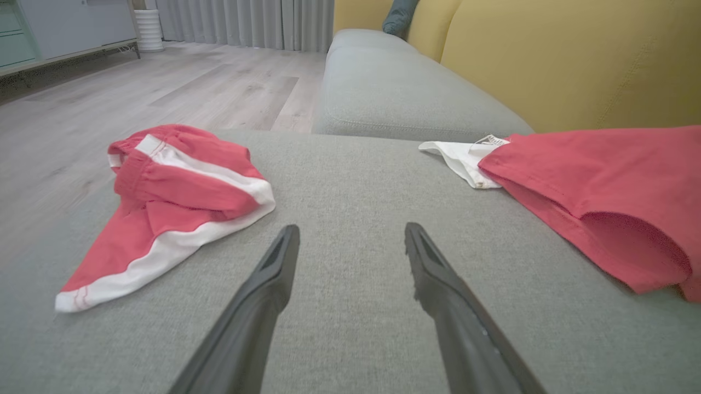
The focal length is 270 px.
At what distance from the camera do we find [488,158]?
312mm

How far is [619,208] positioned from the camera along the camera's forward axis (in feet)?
0.693

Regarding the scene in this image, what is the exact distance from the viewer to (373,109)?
614 mm

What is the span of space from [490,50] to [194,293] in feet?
3.893

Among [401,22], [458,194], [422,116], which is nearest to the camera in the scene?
[458,194]

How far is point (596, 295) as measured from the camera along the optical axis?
0.672 feet

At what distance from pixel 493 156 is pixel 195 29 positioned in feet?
13.195

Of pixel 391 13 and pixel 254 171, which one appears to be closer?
pixel 254 171

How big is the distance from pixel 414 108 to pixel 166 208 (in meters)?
0.562

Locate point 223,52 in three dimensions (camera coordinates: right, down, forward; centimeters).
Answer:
(-133.9, -165.6, 278.5)

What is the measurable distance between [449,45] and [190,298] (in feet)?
5.184

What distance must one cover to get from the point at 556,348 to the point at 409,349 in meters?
0.101

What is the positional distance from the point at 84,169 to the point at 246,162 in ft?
3.584

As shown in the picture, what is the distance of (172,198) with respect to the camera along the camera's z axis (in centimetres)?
21.8

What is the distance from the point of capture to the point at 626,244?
0.223 m

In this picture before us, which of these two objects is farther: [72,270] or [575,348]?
[72,270]

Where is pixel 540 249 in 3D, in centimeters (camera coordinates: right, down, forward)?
(17.1, 3.7, 23.7)

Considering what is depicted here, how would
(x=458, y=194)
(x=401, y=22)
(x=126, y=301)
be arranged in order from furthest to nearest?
1. (x=401, y=22)
2. (x=458, y=194)
3. (x=126, y=301)

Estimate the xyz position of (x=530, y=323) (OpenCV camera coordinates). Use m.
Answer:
(0.127, 0.081, 0.184)

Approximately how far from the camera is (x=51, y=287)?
0.185m

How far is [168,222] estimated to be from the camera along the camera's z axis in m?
0.212

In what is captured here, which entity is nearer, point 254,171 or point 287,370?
point 287,370

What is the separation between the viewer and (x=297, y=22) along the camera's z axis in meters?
3.119
